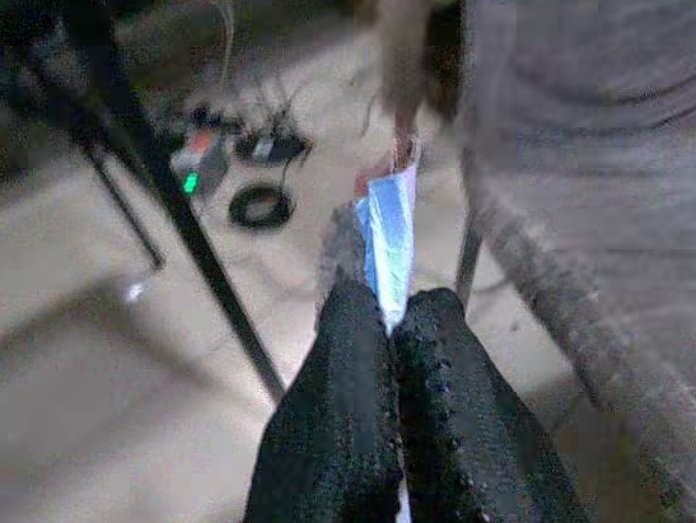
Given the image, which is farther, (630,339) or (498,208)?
(498,208)

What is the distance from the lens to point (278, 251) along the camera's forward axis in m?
1.138

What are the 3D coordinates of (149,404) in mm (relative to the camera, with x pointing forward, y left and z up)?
(900, 347, -250)

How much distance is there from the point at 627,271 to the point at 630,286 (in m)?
0.019

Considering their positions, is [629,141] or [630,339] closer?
[630,339]

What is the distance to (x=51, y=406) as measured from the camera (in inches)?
36.77

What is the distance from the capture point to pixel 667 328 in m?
0.384

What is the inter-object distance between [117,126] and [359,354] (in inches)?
16.25

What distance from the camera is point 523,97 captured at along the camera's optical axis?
53.9cm

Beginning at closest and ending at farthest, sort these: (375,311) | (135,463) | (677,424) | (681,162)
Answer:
(375,311) < (677,424) < (681,162) < (135,463)

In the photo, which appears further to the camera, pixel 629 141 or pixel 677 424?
pixel 629 141

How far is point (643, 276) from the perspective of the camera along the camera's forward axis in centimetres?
42.6

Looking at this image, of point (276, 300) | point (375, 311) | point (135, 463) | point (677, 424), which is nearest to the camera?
point (375, 311)

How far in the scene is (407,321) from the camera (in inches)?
3.22

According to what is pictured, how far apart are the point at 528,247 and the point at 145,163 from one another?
35.5 centimetres

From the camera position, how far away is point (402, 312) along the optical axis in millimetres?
88

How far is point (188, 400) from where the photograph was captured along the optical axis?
889 millimetres

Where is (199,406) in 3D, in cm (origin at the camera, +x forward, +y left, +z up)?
(87.7, 25.4, -24.7)

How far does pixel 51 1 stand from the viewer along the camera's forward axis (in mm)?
340

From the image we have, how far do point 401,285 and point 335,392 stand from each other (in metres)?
0.037

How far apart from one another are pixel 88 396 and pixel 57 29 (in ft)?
2.487

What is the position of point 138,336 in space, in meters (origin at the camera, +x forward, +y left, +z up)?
(1.020, 0.416, -0.149)

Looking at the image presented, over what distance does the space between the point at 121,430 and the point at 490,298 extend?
0.685 meters
